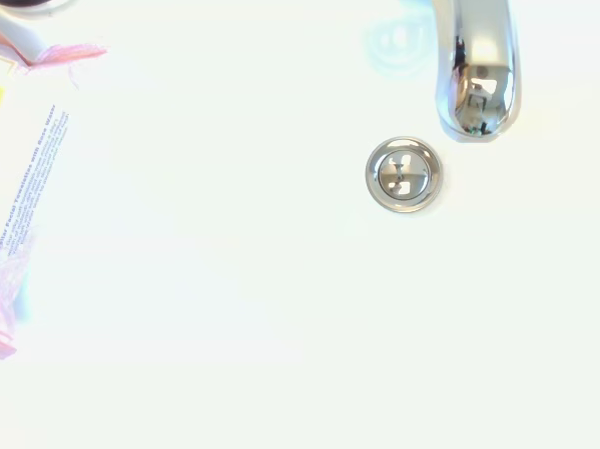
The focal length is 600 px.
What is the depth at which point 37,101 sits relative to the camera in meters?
0.484

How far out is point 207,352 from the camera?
0.471m

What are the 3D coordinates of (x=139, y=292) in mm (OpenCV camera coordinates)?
(-126, 54, 477)

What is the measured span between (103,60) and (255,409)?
0.984 ft

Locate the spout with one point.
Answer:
(476, 70)

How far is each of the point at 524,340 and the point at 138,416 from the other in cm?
30.1

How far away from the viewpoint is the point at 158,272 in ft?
1.565

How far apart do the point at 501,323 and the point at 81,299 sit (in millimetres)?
326

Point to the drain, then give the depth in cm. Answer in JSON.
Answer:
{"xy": [405, 174], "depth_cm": 45.9}

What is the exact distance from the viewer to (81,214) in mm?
482

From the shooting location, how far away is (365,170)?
46.7cm

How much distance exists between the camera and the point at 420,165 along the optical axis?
1.507 feet

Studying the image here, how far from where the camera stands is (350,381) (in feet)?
1.509

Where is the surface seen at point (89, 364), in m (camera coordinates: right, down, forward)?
(-0.164, 0.110, 0.477)

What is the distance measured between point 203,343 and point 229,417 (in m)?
0.060

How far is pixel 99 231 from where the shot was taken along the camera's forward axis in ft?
1.577
